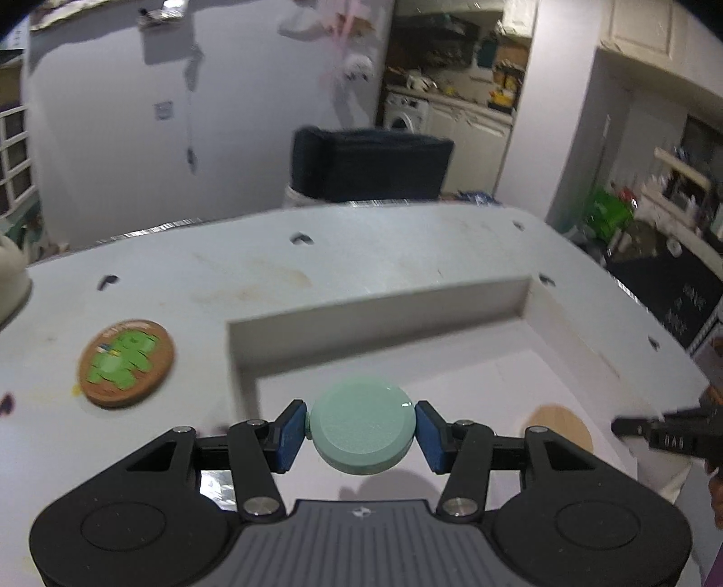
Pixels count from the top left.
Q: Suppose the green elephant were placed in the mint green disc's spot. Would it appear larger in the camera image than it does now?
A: Yes
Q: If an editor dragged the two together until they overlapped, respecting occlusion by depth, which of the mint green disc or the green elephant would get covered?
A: The green elephant
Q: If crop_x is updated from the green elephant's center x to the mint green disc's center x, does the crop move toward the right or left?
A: Right
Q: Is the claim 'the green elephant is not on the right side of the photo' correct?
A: Yes
